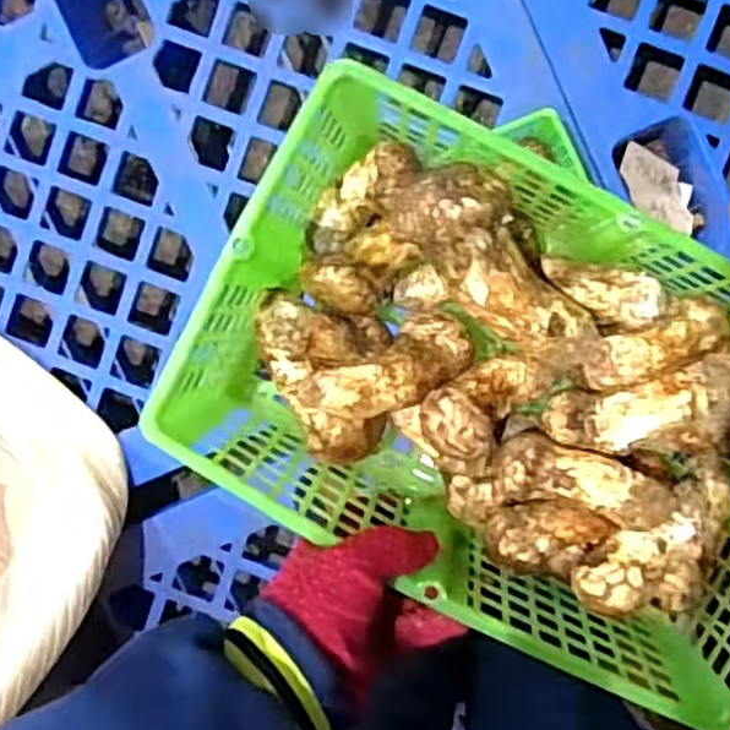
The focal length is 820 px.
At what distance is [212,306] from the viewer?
0.42 m

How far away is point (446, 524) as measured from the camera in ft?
1.59

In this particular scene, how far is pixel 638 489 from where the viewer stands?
0.42 m

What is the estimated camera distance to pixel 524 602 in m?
0.45

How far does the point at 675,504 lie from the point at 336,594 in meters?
0.18

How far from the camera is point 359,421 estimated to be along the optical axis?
0.46 m

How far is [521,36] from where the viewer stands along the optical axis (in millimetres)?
962

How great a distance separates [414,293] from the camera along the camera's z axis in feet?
1.56

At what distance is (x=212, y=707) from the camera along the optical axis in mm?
327

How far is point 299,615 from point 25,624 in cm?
86.9

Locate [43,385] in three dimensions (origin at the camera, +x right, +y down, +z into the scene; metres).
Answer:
(-0.424, 0.022, 1.143)

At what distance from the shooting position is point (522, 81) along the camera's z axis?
38.20 inches

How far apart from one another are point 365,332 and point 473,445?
0.287ft

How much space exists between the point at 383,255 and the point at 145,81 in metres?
0.71

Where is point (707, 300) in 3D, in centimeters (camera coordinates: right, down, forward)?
(18.5, -3.5, 42.4)

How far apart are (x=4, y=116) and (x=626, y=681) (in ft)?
3.33

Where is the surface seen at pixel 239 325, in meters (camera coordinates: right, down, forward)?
(-0.068, -0.024, 0.469)
